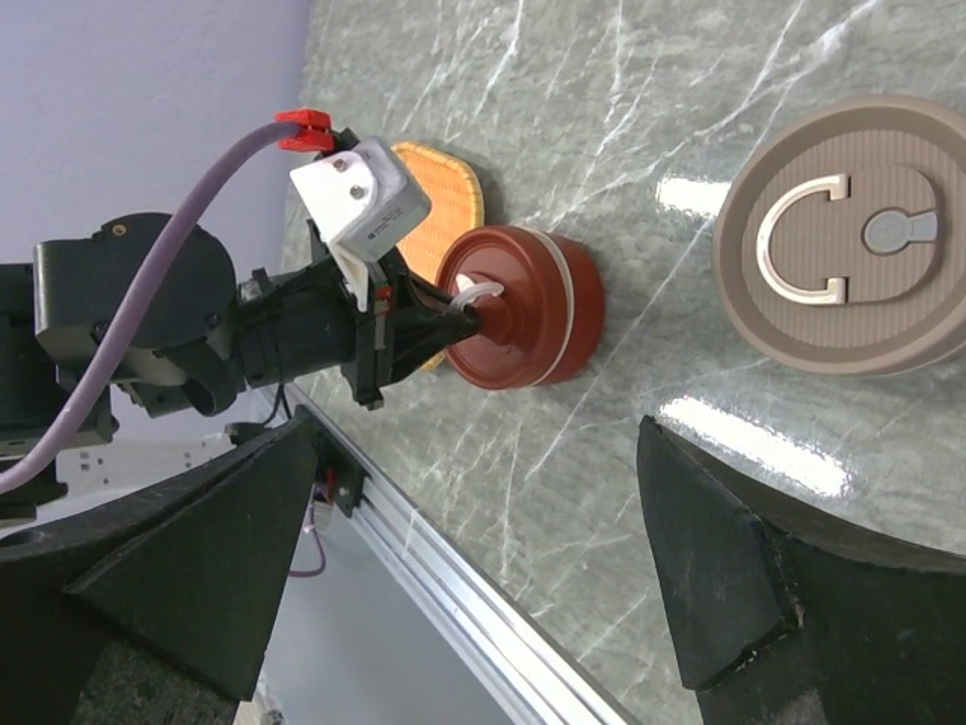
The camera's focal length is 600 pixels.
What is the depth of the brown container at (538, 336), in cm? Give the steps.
Actual span ≈ 10.6 cm
Edges: (514, 226), (531, 384)
Span in the image = sqrt((531 - 514)^2 + (384 - 226)^2) = 159 px
Depth = focal length * actual span / span in the image = 600 * 10.6 / 159 = 40.0 cm
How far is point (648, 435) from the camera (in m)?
0.137
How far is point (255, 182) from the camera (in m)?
0.875
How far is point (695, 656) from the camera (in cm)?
10.4
